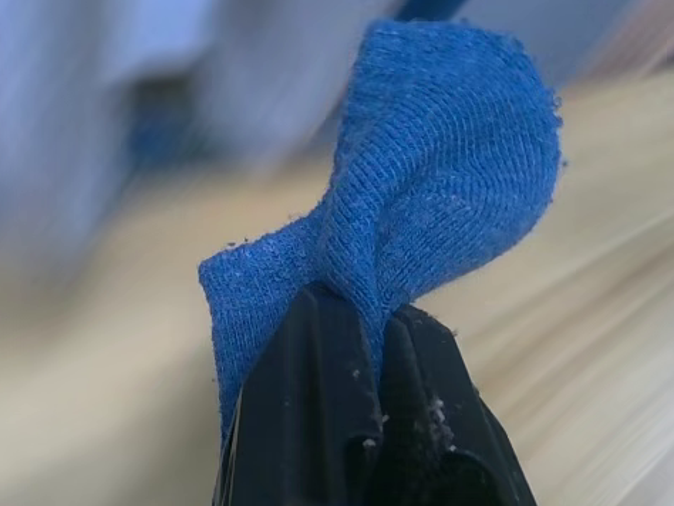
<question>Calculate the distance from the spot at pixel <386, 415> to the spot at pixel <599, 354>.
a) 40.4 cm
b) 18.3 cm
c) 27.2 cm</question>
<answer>c) 27.2 cm</answer>
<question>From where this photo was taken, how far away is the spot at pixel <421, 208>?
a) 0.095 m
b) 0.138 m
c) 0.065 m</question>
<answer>a) 0.095 m</answer>
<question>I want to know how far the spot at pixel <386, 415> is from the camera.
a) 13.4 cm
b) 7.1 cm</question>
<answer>b) 7.1 cm</answer>
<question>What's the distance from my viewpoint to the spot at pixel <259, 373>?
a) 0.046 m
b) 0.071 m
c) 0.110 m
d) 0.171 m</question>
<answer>b) 0.071 m</answer>
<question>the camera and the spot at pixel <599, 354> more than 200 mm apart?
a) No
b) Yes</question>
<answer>b) Yes</answer>
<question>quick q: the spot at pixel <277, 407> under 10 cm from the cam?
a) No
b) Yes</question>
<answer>b) Yes</answer>
